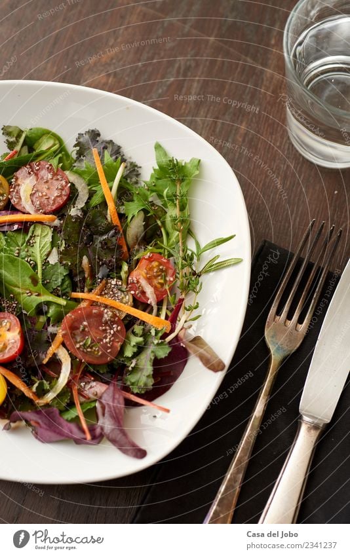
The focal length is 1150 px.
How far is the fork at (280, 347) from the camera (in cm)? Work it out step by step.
Edges: (324, 222), (215, 522)
True span ≈ 20.2 cm
Span in the image = √((324 − 215)² + (522 − 222)²) = 319 px
Distance = focal length × true span ÷ span in the image = 1150 × 20.2 ÷ 319 = 72.8 cm
